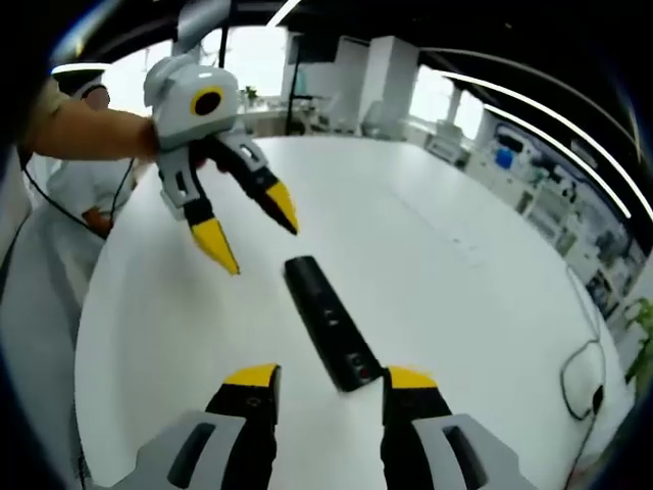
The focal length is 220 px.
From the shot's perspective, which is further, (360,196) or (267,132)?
(267,132)

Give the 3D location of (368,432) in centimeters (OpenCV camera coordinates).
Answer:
(3.2, 13.6, 13.0)

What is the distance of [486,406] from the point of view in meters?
0.14

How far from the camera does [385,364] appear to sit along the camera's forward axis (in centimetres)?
17.6

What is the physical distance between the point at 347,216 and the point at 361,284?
0.14 meters

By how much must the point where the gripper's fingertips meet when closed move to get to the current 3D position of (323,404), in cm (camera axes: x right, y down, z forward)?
(-1.4, 5.9, 1.7)

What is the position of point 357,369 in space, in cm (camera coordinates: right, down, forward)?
(2.4, 8.7, 15.9)

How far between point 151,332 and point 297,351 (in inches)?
6.01

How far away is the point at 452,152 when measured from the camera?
2.20 metres

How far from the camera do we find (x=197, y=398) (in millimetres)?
127

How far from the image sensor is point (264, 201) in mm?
177

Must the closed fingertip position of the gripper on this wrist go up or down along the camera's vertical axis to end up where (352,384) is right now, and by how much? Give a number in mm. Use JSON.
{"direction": "down", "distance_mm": 42}

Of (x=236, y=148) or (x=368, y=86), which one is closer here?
(x=236, y=148)

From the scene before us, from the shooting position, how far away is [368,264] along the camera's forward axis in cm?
26.6

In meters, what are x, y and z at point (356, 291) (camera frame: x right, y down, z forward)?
(0.031, 0.033, 0.233)

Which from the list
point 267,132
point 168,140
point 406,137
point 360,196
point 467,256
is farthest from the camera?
point 406,137

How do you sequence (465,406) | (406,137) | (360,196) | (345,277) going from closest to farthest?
(465,406)
(345,277)
(360,196)
(406,137)

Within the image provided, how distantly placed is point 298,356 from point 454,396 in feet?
0.51

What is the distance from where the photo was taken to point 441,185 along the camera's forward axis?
21.85 inches

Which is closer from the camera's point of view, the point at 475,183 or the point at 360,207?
the point at 360,207

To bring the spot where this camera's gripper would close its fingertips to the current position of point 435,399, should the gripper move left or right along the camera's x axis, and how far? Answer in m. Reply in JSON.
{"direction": "right", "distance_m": 0.029}

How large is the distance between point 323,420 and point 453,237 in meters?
0.36

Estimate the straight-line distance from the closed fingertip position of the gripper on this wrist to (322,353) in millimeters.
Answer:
56

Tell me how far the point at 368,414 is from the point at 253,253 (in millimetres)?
215

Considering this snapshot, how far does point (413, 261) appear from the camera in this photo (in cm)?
28.2

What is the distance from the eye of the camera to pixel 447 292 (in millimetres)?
248

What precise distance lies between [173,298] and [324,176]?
0.39 metres
